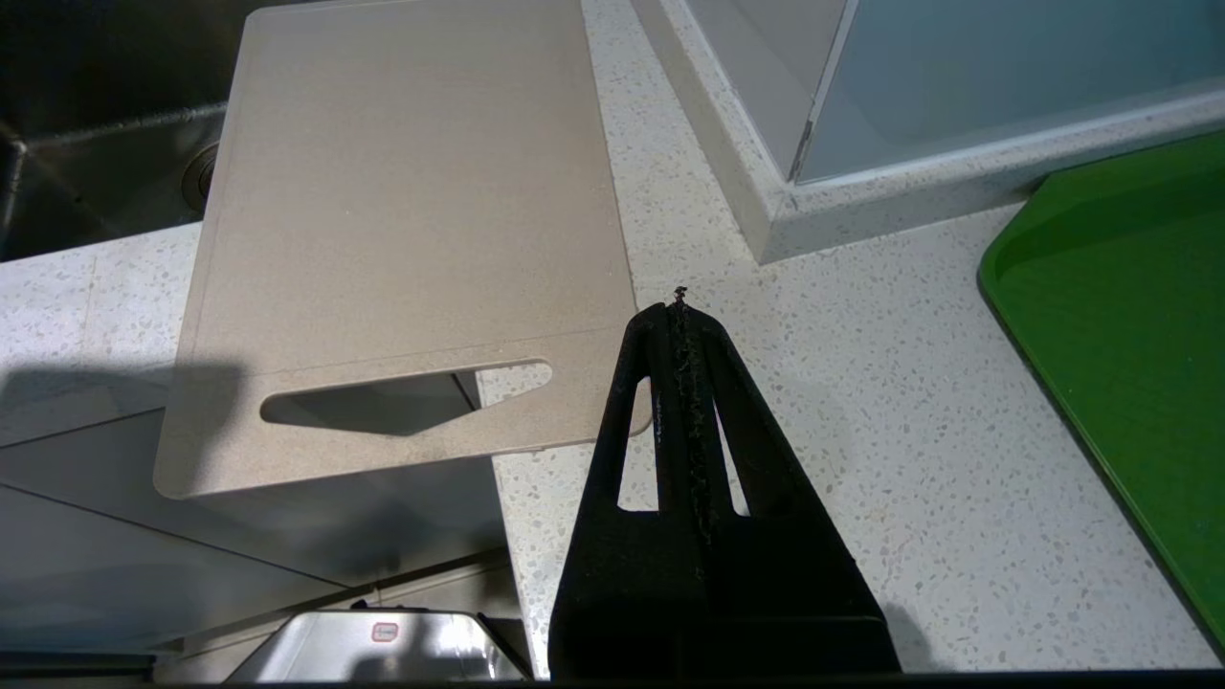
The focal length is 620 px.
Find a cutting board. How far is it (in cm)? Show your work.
Pixel: (402, 221)
Endpoints: (196, 257), (616, 200)
Apparent size = √((616 - 196)² + (257 - 200)²) = 424 px
Real size ≈ 25.0 cm
Distance from the camera = focal length · real size / apparent size = 620 · 25.0 / 424 = 36.6 cm
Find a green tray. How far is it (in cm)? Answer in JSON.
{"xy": [1129, 315], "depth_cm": 33.4}
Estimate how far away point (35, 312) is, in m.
0.350
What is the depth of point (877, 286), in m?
0.346
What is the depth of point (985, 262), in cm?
33.8
